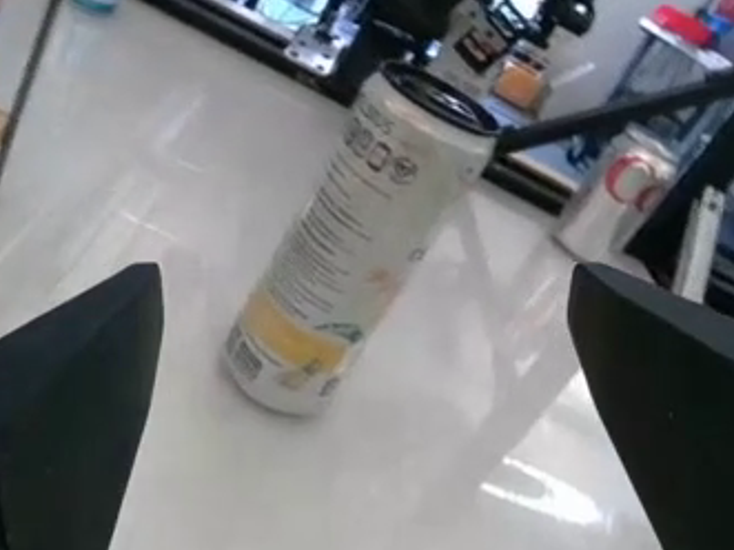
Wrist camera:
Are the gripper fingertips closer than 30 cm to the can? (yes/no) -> Yes
